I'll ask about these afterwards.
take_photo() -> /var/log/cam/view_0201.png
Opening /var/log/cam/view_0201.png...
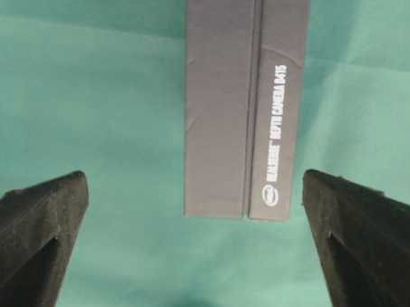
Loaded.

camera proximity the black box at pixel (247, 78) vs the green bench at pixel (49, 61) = The black box.
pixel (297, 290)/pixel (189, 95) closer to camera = Pixel (189, 95).
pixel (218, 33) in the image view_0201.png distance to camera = 0.26 m.
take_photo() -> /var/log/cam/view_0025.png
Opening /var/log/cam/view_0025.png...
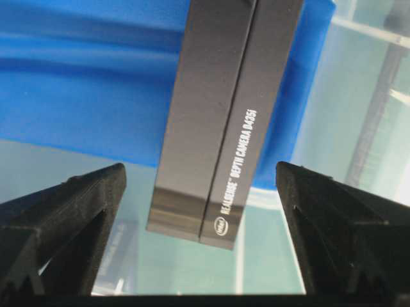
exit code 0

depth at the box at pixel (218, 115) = 0.21 m.
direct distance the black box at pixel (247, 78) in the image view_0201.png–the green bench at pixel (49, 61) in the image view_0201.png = 0.15 m.
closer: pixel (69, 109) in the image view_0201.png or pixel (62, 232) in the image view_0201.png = Pixel (62, 232) in the image view_0201.png.
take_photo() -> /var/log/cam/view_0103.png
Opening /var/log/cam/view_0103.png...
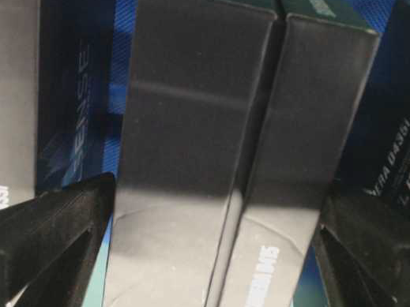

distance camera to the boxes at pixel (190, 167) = 0.13 m.
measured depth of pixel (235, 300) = 0.15 m.
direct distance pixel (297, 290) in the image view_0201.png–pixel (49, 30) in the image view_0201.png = 0.24 m.
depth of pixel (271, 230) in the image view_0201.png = 0.40 m.
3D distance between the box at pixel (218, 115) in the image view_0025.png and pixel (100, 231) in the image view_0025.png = 0.10 m.
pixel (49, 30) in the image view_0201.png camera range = 0.36 m.
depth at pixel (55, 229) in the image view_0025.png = 0.10 m.
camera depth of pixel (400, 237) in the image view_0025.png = 0.08 m.
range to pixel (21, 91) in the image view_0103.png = 0.13 m.
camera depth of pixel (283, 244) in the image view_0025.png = 0.30 m.
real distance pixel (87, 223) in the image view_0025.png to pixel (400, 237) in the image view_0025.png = 0.08 m.
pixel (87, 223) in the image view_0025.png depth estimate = 0.12 m.
